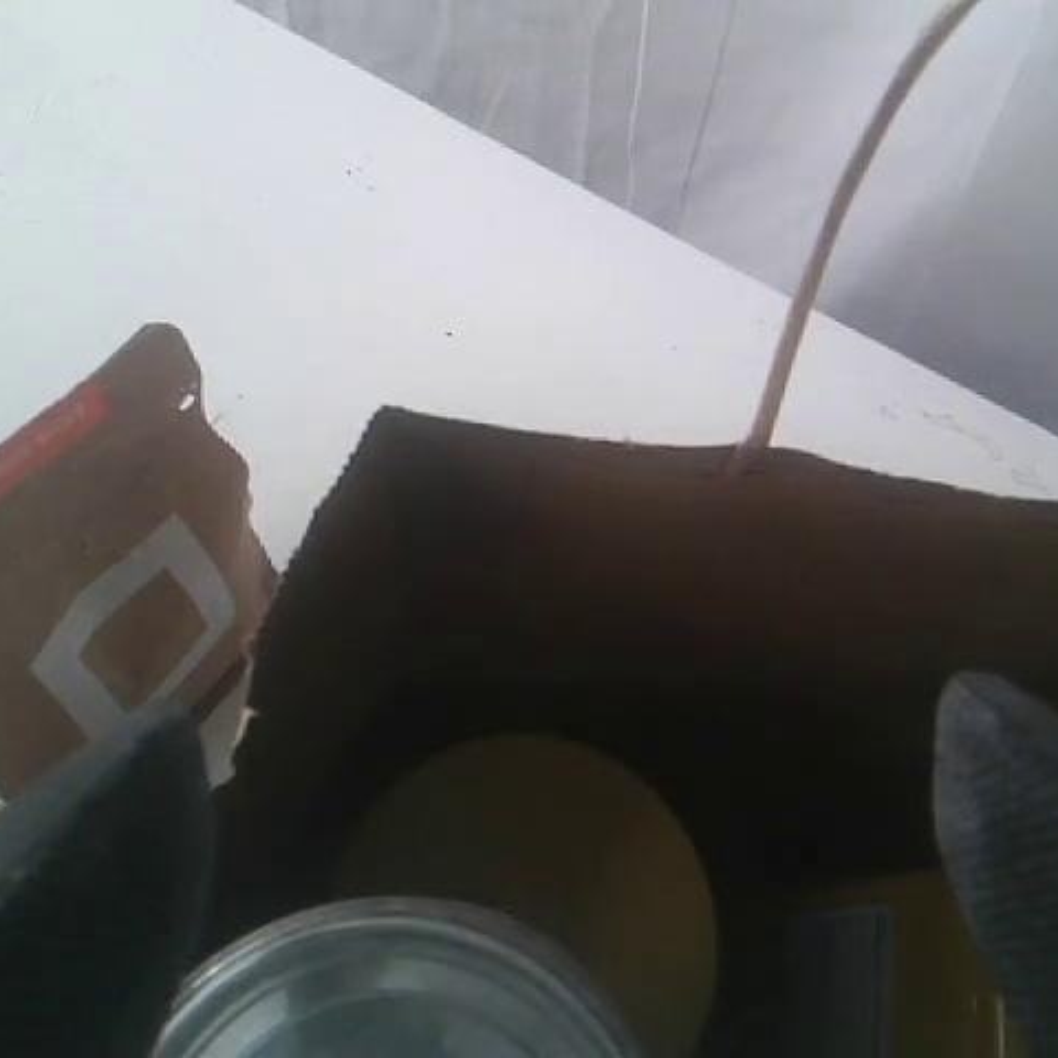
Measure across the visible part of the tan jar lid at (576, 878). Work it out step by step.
True size ≈ 8.4 cm
Opposite edges: (394, 789), (716, 947)
Apparent size = √((716 - 394)² + (947 - 789)²) = 359 px
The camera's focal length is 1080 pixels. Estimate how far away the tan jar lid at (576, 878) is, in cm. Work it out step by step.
Depth = focal length · true size / apparent size = 1080 · 8.4 / 359 = 25.3 cm
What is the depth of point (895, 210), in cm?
61.8
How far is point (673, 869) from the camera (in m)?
0.26
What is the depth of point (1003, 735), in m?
0.10
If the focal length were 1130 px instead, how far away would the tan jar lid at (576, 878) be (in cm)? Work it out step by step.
Depth = focal length · true size / apparent size = 1130 · 8.4 / 359 = 26.4 cm
